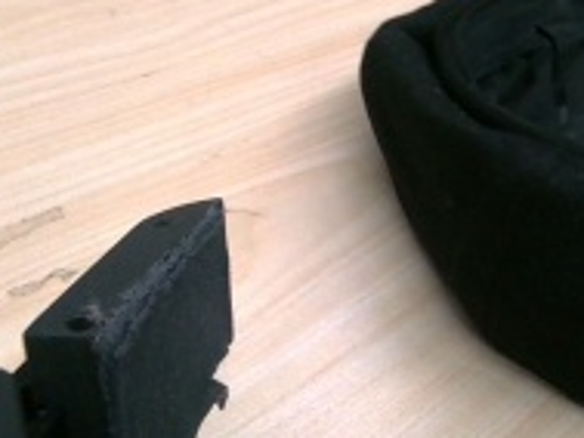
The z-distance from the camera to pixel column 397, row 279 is 21.8 centimeters.
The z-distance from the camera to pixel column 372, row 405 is 18.9 centimeters.
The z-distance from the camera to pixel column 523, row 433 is 18.1 centimeters.
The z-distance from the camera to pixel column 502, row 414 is 18.5 centimeters.
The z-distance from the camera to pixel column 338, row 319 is 20.9 centimeters.
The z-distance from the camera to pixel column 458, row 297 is 20.8 centimeters.
